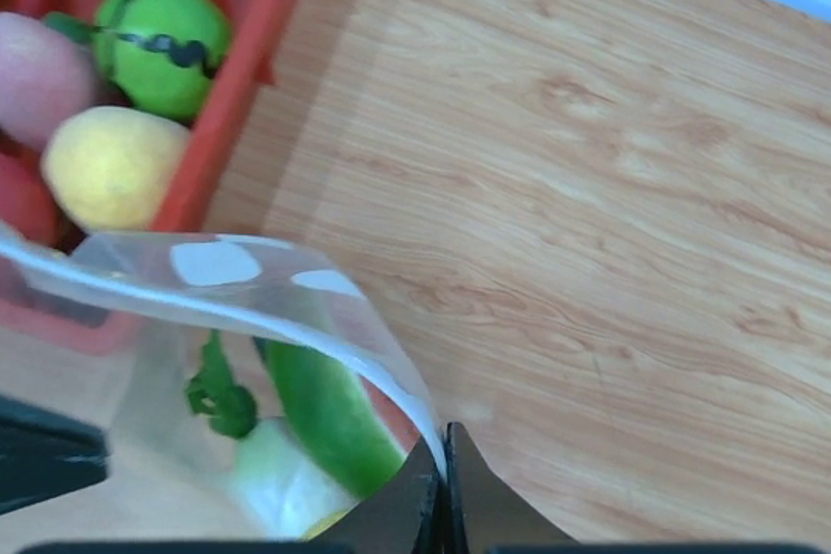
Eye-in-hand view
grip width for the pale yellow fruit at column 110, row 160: 2.7 inches
